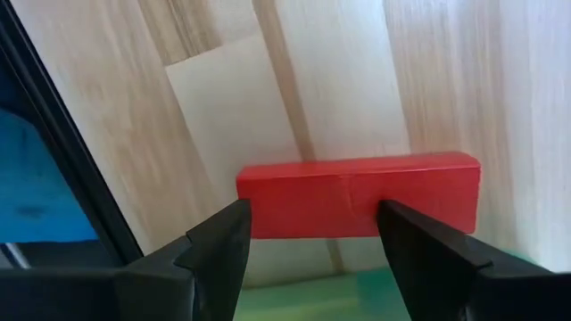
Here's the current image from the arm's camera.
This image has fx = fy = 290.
Looking at the image, is the block at (x=358, y=196) situated on the gripper's left or right? right
Quick one: depth of the block at (x=358, y=196) (inches)? Leave out the unit. 4.2
